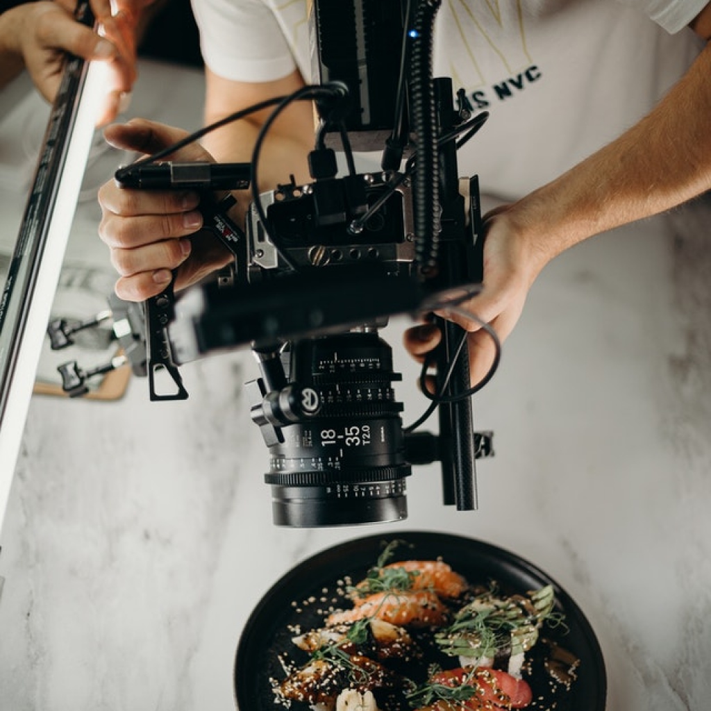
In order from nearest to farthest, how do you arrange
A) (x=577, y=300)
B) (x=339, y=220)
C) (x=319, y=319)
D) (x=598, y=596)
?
1. (x=319, y=319)
2. (x=339, y=220)
3. (x=598, y=596)
4. (x=577, y=300)

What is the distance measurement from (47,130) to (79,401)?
1.48 feet

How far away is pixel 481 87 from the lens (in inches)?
35.6

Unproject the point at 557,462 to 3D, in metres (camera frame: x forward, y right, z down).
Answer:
(1.03, 0.28, 0.15)

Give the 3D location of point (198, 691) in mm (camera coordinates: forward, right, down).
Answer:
(901, -190, 409)

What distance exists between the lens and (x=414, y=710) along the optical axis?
0.79m

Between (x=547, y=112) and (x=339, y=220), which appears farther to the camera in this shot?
(x=547, y=112)

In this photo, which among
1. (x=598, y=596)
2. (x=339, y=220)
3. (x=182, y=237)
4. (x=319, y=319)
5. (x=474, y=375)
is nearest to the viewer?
(x=319, y=319)

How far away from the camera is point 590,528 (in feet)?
3.23

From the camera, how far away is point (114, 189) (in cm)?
62

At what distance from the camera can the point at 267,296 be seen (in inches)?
13.9

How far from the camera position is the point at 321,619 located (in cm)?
88

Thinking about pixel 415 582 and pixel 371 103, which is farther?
pixel 415 582

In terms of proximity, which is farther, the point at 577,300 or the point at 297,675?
the point at 577,300

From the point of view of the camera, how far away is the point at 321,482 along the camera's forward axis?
57 cm

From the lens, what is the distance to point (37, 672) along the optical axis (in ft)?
3.00

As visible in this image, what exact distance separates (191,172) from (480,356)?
0.35m

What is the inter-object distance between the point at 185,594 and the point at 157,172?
0.60 metres

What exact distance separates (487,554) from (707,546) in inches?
11.6

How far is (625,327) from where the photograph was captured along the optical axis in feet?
3.57

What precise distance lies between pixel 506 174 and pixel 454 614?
59cm

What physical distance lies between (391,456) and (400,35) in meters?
0.32

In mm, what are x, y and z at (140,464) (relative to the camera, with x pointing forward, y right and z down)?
(1034, -300, 153)
